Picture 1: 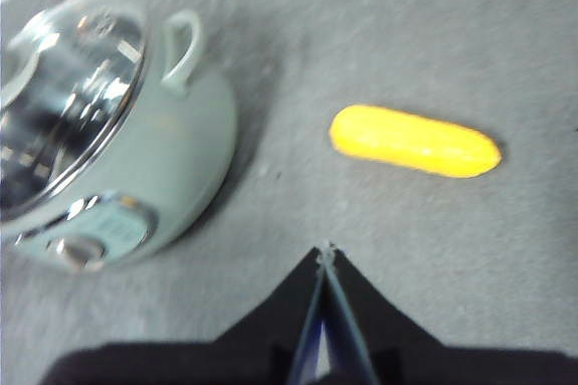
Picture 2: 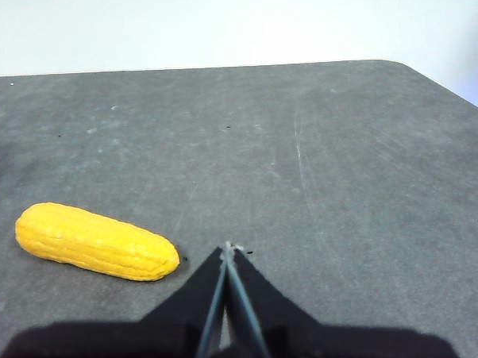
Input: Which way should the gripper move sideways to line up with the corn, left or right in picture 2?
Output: Left.
